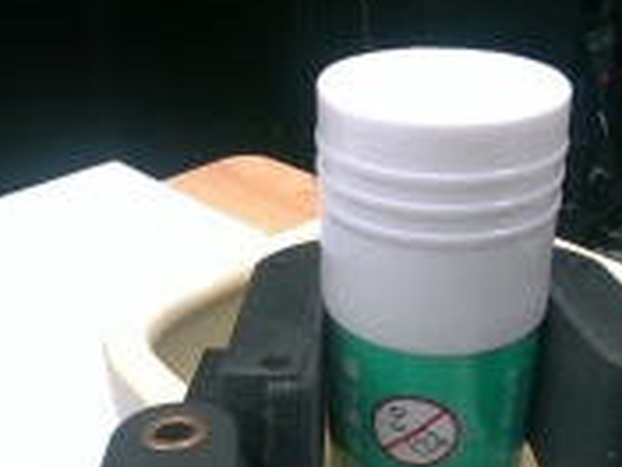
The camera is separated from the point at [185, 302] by 132 millimetres.
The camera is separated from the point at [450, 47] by 1368 millimetres.
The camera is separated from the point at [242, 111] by 1431 millimetres.
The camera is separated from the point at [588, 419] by 74 millimetres.
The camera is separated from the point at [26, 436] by 261 millimetres.
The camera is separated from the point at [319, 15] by 1320 millimetres.
